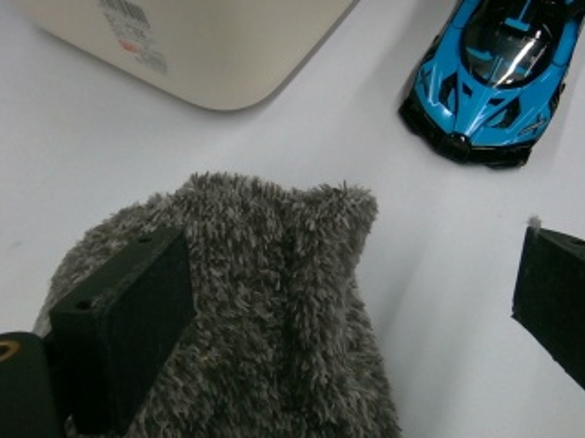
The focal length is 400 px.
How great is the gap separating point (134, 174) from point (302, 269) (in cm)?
11.2

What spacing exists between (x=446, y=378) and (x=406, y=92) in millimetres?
146

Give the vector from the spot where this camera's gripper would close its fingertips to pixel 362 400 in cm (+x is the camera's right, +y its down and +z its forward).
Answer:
(0.4, 4.8, 0.6)

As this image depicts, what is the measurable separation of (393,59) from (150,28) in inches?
5.14

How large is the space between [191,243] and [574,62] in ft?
0.772

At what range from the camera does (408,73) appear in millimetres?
219

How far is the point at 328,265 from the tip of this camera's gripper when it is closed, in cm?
1.7

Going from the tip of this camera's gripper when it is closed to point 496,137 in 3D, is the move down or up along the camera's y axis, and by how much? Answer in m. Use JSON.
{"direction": "up", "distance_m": 0.045}

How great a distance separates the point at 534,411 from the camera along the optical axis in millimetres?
145

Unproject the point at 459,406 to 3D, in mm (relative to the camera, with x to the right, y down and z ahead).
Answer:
(64, 72, 147)

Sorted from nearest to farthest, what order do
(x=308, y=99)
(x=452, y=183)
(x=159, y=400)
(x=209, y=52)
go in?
(x=159, y=400) → (x=209, y=52) → (x=452, y=183) → (x=308, y=99)

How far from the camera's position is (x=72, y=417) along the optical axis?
0.216 ft

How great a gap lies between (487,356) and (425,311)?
3.0 cm

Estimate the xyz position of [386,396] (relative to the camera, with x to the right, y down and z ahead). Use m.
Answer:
(0.030, 0.057, 0.126)

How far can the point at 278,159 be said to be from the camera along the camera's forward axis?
0.649 ft

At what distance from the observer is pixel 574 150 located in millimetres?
193

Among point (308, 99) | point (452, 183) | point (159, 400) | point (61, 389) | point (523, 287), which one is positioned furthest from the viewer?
point (308, 99)

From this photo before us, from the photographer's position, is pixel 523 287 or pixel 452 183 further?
pixel 452 183

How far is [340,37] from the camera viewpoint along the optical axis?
0.232 meters

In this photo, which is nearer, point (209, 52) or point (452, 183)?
point (209, 52)

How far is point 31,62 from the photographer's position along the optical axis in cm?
23.2

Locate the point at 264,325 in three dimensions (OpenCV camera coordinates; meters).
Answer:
(-0.010, 0.037, 0.139)

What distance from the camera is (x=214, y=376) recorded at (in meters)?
0.120

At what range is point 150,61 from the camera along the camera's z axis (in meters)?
0.187

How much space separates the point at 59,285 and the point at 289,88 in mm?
149

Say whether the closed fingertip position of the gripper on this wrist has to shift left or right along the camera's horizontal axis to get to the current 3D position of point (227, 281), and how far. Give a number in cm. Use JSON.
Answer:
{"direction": "left", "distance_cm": 3.8}
